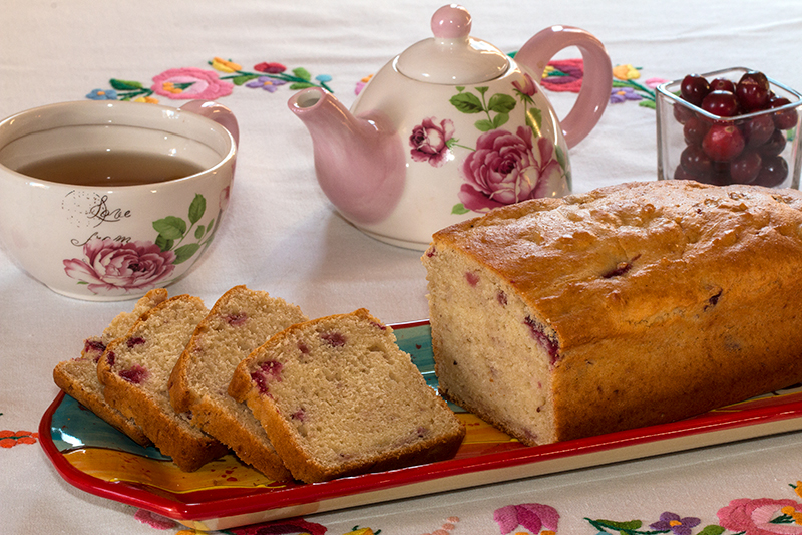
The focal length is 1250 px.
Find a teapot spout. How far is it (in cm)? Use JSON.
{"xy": [352, 157], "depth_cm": 60.3}
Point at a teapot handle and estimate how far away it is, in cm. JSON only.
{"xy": [589, 80], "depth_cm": 67.9}
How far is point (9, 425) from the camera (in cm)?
51.6
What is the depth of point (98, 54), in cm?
89.2
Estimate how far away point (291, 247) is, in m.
0.66
